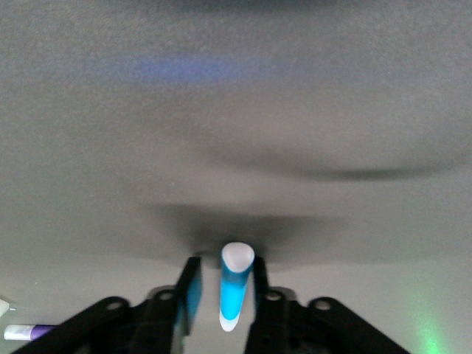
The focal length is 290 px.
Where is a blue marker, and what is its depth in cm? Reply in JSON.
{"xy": [234, 291], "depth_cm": 15.1}
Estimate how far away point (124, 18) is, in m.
0.060
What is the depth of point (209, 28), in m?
0.061
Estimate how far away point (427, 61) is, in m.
0.064
